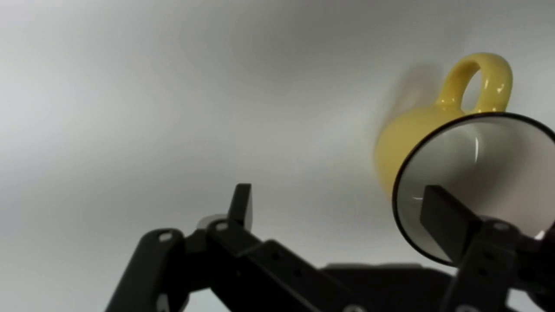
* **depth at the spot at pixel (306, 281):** 81 mm
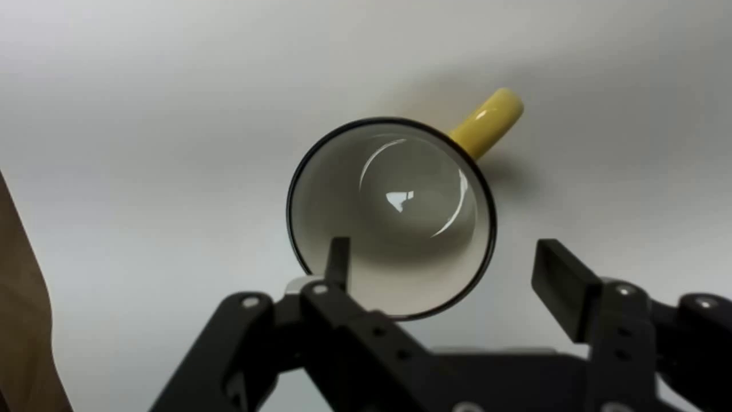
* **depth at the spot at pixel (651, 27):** 214 mm
